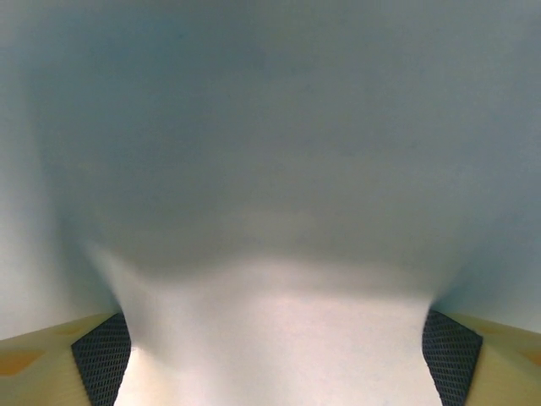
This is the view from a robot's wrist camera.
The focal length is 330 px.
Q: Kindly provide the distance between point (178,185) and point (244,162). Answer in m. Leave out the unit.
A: 0.016
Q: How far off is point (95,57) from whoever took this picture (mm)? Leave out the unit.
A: 65
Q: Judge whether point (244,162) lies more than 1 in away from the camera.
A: yes
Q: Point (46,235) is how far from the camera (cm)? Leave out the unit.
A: 8.1
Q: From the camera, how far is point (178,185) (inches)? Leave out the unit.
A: 3.0
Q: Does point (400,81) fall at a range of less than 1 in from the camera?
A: no
